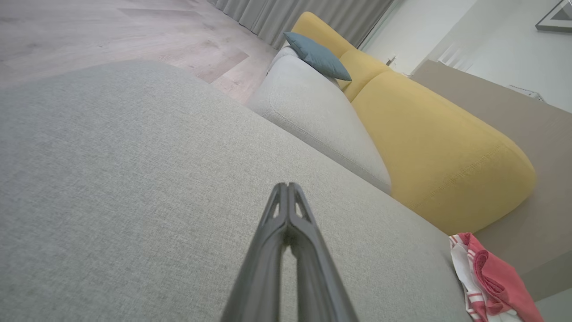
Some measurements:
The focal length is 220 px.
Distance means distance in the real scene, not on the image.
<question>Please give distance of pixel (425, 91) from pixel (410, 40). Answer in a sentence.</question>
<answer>A string stretched from pixel (425, 91) to pixel (410, 40) would measure 1365 millimeters.</answer>
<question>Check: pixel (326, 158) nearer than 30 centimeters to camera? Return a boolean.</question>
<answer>False</answer>
